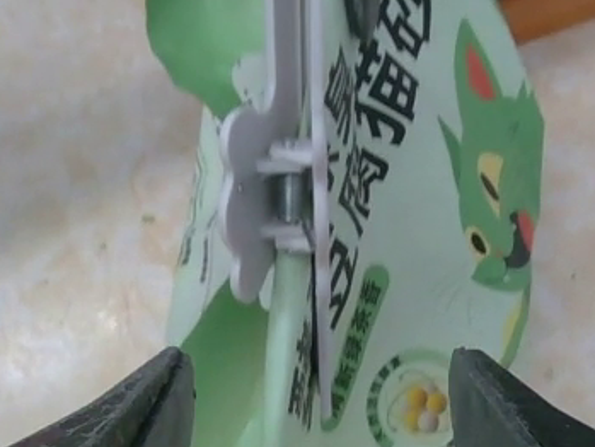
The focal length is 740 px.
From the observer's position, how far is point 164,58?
208 millimetres

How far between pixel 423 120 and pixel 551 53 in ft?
0.79

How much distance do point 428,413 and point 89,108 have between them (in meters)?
0.28

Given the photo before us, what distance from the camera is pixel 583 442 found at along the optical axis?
9.3cm

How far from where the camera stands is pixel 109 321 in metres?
0.38

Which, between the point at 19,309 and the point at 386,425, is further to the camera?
the point at 19,309

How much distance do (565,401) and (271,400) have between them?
8.36 inches

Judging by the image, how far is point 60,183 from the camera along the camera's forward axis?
41.0cm

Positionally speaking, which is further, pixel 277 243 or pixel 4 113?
pixel 4 113

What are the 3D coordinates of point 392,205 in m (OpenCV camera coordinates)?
(0.032, -0.006, 0.241)

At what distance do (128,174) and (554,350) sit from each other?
0.25 meters

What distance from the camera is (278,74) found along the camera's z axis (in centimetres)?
16.7

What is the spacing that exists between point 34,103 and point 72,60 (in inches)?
1.36

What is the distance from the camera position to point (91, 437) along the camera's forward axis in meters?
0.10

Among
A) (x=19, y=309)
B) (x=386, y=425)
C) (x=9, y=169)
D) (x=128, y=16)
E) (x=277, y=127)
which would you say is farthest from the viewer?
(x=128, y=16)

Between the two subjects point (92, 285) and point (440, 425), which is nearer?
point (440, 425)

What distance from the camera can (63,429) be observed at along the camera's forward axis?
103 millimetres

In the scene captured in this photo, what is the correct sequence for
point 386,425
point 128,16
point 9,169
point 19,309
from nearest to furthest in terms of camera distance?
1. point 386,425
2. point 19,309
3. point 9,169
4. point 128,16

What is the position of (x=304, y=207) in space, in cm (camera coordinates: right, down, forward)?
(0.2, -0.4, 17.8)

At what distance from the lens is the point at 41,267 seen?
389 mm

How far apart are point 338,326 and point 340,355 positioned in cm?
1.0

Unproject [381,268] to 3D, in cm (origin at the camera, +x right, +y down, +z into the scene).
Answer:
(2.8, 1.5, 24.0)

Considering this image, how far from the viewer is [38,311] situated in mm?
378
